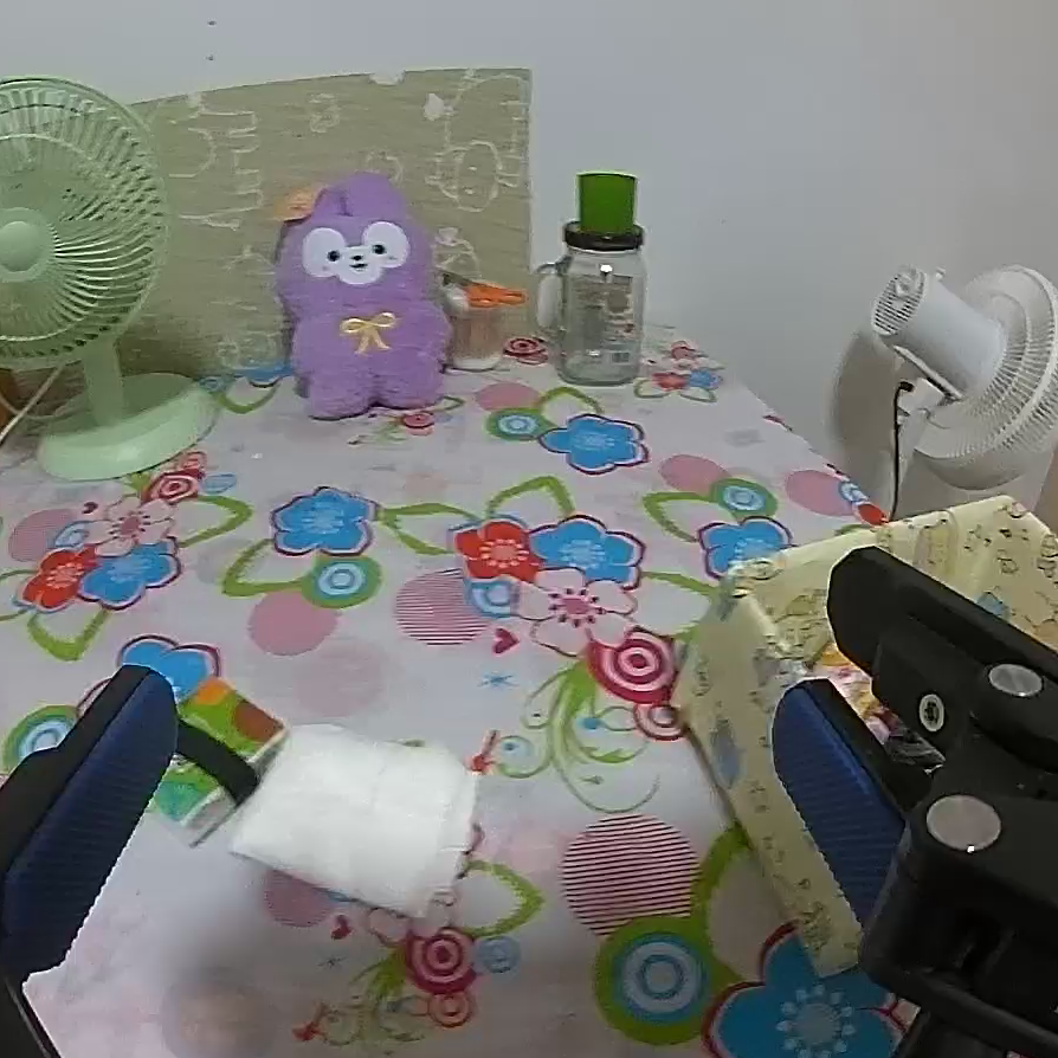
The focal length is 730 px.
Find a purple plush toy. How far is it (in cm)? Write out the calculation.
Position in the image: (360, 303)
Opposite edges: (284, 310), (439, 281)
Size in pixels = √((439 - 284)² + (310 - 281)²) = 158 px
Actual size ≈ 13.8 cm
Distance from the camera = focal length × actual size / size in pixels = 730 × 13.8 / 158 = 63.8 cm
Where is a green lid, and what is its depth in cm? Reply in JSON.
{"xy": [607, 204], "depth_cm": 58.3}
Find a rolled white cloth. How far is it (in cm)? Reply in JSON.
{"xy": [360, 814], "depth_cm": 27.0}
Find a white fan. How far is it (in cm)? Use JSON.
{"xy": [985, 374], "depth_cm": 68.9}
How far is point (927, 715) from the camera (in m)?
0.076
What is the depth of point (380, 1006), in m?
0.217
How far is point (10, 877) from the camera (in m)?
0.060
